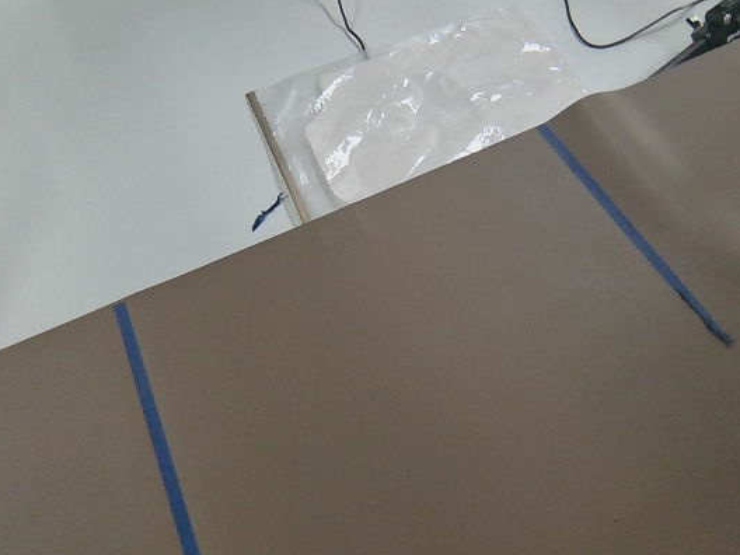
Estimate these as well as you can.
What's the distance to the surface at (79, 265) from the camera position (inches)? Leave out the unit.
27.4
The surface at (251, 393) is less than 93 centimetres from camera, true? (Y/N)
Y
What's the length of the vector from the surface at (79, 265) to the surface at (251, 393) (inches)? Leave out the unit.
12.5
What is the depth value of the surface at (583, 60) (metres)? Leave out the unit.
0.803
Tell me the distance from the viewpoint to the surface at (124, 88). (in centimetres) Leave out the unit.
84.0
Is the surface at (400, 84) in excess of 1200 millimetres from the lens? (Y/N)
N
